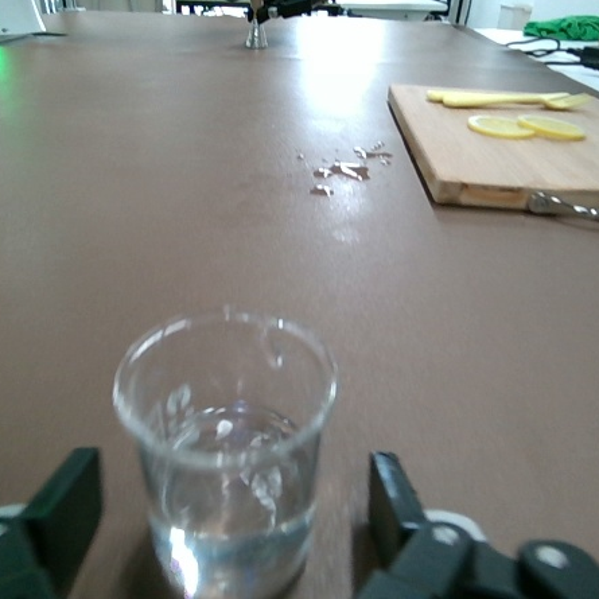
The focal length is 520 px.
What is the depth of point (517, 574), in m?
0.10
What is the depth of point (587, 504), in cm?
15.6
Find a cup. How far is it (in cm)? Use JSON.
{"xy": [224, 396], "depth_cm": 18.4}
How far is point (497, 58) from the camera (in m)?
0.95
